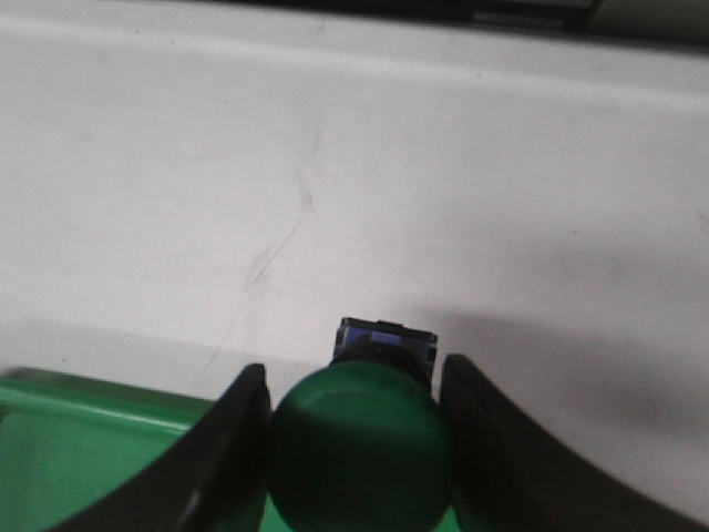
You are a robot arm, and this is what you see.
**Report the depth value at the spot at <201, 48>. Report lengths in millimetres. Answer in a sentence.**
The estimated depth of the spot at <201, 48> from the camera is 266 mm.

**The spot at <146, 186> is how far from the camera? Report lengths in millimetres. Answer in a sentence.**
Seen from the camera, the spot at <146, 186> lies at a depth of 266 mm.

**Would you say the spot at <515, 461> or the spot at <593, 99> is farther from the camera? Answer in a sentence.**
Between the spot at <515, 461> and the spot at <593, 99>, the more distant from the lens is the spot at <593, 99>.

